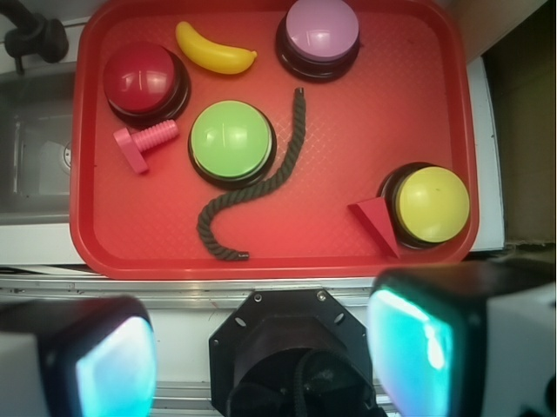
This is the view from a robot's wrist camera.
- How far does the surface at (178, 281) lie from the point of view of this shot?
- Approximately 28.3cm.
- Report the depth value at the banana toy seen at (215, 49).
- Roughly 27.2cm from the viewpoint.
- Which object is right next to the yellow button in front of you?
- The red wedge-shaped block
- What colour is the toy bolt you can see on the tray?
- The toy bolt is pink.
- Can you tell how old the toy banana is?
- No, can't tell its age.
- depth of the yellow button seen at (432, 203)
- 25.9cm.
